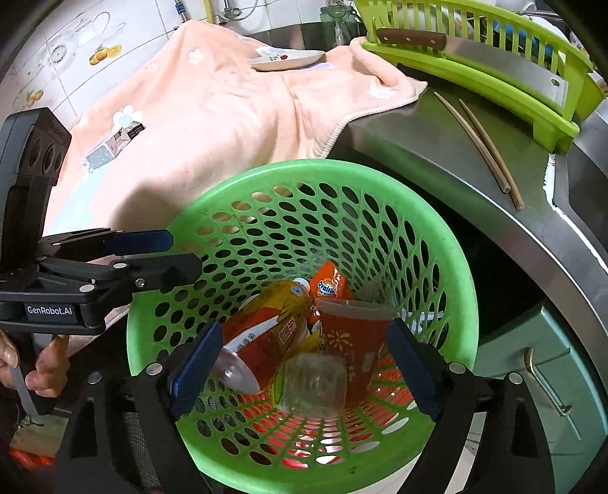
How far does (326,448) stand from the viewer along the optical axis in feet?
0.415

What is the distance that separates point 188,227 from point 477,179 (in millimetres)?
258

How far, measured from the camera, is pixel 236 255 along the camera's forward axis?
0.881 ft

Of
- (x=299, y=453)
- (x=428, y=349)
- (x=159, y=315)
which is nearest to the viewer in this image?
(x=428, y=349)

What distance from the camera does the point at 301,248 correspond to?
0.985 ft

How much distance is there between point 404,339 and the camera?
0.294 ft

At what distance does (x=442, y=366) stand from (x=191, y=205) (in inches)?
9.24

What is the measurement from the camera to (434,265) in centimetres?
15.9

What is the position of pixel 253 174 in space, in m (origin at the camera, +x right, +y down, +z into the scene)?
(-0.049, -0.082, 0.217)

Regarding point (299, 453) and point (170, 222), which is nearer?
point (299, 453)

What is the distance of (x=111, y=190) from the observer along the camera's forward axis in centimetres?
21.5

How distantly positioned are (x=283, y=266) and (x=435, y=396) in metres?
0.273

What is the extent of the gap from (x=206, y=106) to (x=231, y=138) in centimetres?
16.4

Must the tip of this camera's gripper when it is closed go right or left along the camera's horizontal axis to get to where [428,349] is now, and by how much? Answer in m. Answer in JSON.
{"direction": "right", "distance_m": 0.050}

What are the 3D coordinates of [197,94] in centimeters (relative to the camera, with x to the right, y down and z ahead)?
(-22.9, -35.6, 37.8)

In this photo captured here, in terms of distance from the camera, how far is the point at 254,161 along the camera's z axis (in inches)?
9.28

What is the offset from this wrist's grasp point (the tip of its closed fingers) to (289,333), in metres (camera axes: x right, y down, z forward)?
(-0.015, 0.041, 0.104)

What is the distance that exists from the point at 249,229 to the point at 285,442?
0.220m

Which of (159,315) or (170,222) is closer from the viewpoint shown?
(159,315)

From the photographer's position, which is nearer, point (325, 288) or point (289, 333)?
point (289, 333)

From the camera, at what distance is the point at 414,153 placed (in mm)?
163

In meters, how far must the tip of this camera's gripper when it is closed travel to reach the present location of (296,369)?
0.085

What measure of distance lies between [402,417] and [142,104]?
76.1cm

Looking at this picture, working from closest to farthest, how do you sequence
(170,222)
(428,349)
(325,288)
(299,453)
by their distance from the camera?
(428,349) → (299,453) → (170,222) → (325,288)

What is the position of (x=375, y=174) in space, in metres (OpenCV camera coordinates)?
(0.063, -0.074, 0.189)

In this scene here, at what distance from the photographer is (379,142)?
0.610 ft

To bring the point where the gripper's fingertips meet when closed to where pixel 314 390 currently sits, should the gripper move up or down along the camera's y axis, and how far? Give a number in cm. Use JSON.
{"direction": "down", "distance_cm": 7.3}
